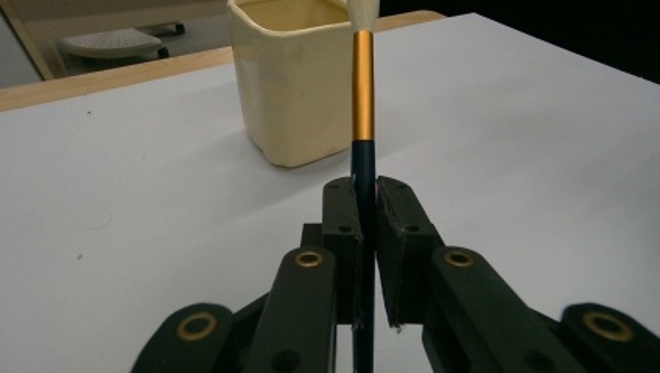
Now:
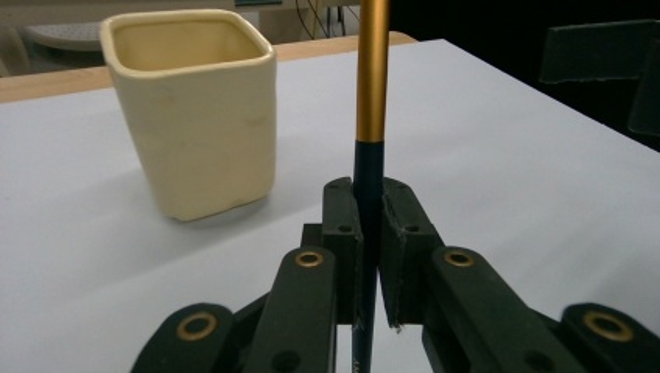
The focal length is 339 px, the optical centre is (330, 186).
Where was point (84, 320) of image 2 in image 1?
[232, 239]
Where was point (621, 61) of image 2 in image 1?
moved
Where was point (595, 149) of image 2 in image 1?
[634, 100]
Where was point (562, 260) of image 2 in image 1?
[615, 188]
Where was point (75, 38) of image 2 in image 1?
[106, 45]
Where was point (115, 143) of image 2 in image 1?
[212, 114]
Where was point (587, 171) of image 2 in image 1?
[629, 118]
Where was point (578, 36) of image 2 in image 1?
moved
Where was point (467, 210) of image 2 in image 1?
[523, 153]
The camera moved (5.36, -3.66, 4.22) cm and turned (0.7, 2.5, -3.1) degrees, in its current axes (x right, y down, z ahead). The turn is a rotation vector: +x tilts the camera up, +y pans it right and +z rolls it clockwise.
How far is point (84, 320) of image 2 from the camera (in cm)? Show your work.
Match in image 1: (232, 239)
Lens distortion: small
Without the rotation = (232, 239) rotated by (-0.7, -2.5, 3.1) degrees = (213, 238)
Parallax in x = 213 - 84 = 129 px
Pixels from centre = 213 - 330 = -117 px
Depth = (focal length * move right - pixels from centre * move ahead) / parallax = (339 * 5.36 - (-117) * 4.22) / 129 = (1817.04 - (-493.74)) / 129 = 2310.78 / 129 = 17.9 cm
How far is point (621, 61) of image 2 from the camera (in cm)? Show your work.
Match in image 1: it moved, so can't triangulate
Estimated depth: about 15.0 cm
